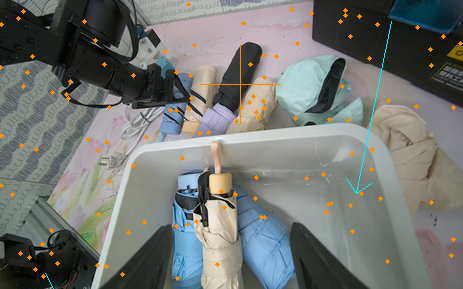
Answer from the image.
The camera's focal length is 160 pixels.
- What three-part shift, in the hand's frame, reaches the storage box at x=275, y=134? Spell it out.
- five centimetres to the right, two centimetres up, nine centimetres forward
